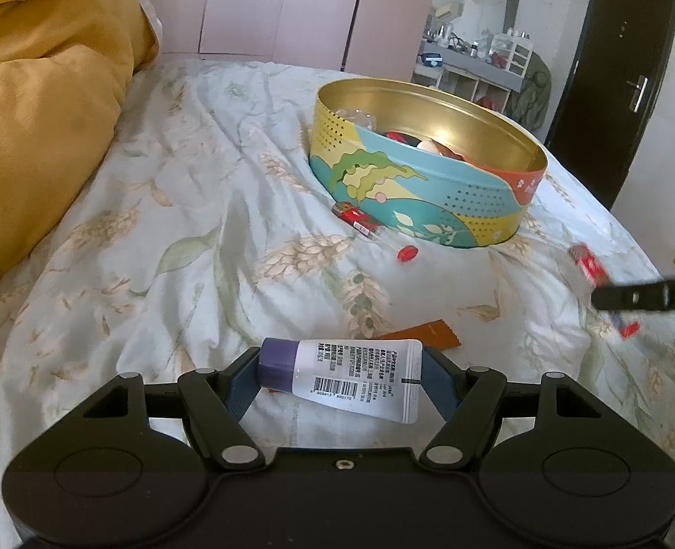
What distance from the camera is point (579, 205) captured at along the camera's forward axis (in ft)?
1.391

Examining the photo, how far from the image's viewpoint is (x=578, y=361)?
0.712ft

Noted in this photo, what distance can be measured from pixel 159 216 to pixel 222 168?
3.45 inches

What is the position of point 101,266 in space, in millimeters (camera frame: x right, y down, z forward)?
(-158, -5, 195)

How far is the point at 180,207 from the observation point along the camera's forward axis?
10.01 inches

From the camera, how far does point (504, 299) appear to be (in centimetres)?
25.7

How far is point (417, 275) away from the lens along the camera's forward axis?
0.265m

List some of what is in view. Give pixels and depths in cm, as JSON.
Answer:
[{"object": "white tube", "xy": [356, 379], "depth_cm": 13.5}]

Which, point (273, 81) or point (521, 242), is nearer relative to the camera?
point (521, 242)

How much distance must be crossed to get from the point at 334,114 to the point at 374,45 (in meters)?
1.711

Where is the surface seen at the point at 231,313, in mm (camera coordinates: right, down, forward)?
(-64, 23, 202)

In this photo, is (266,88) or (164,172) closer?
(164,172)

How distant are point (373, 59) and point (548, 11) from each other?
1.768 m

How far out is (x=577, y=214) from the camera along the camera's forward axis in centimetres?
40.8

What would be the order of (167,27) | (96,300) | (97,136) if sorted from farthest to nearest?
(167,27) → (97,136) → (96,300)

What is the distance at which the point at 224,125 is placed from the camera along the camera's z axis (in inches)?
14.93

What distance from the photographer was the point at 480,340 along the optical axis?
0.227 meters

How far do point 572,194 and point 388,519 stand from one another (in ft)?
1.842
